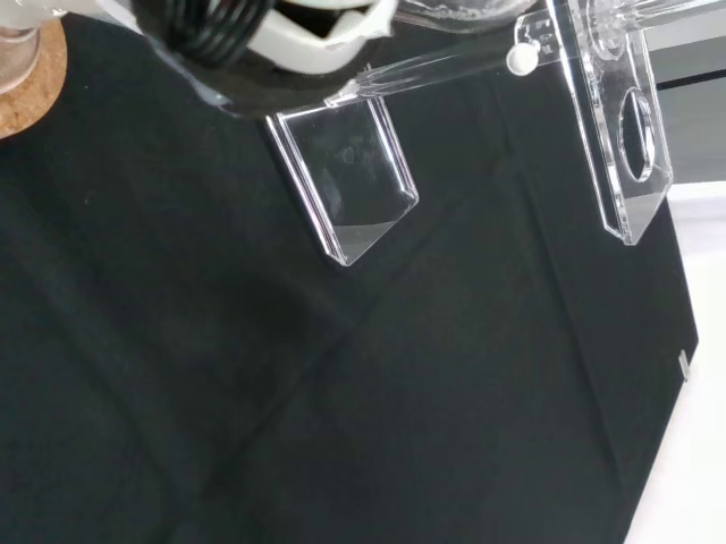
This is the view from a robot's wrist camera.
Is pixel (235, 370) further away from the camera than pixel (377, 228)? True or false? False
Is pixel (138, 256) further away from the camera than pixel (418, 177)? True or false? False
Is pixel (26, 375) further away from the camera than pixel (178, 236)? True or false? False
If I'm looking through this camera, how far away is pixel (141, 155) (cm)? Digits only. 33.9
